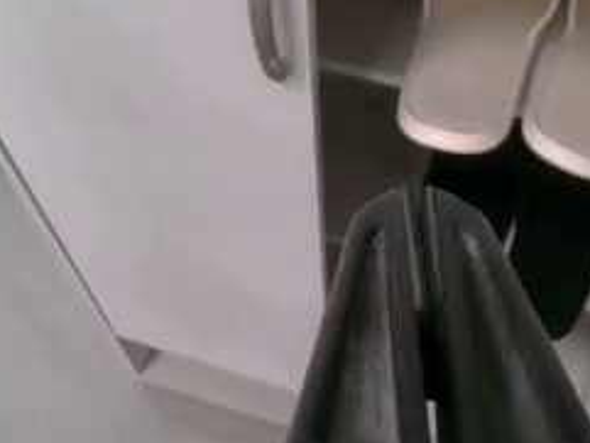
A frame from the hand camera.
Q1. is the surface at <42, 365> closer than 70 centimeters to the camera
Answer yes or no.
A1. No

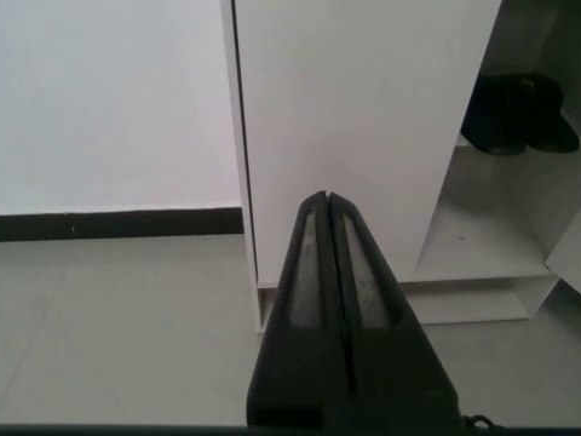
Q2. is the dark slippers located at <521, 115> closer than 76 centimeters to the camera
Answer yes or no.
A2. Yes

